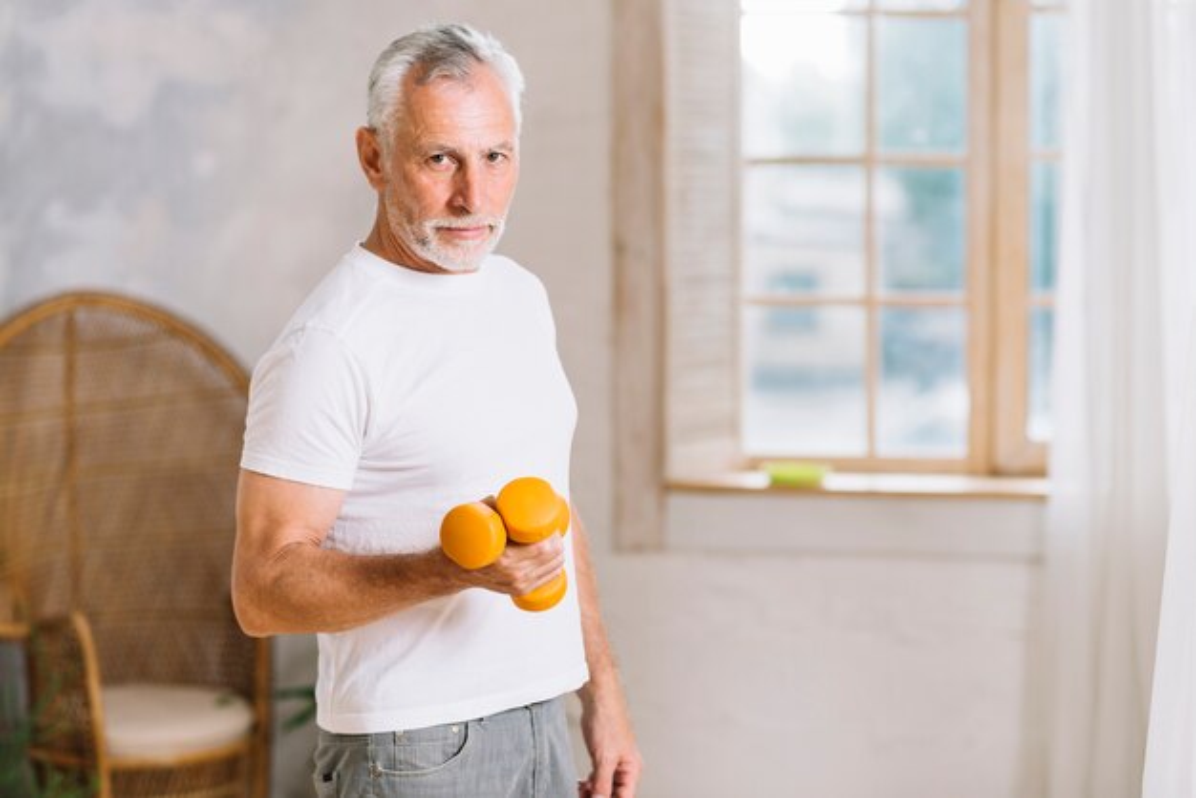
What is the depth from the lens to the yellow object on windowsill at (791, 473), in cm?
367.0
